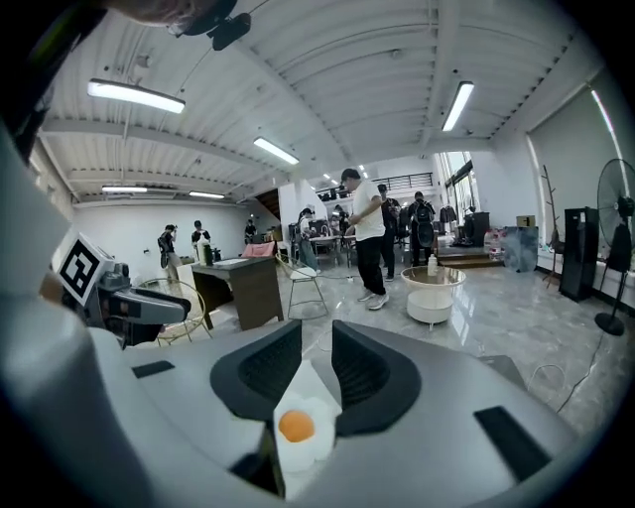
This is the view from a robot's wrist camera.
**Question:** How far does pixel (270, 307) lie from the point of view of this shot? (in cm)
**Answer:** Approx. 125 cm.

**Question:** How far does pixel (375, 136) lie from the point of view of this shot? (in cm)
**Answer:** Approx. 256 cm.

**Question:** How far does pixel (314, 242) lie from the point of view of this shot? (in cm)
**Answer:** Approx. 407 cm.

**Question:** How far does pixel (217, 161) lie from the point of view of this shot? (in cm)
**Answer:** Approx. 277 cm.

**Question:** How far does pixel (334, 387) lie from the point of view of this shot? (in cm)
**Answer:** Approx. 55 cm.

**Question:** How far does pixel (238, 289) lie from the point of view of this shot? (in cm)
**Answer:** Approx. 99 cm.

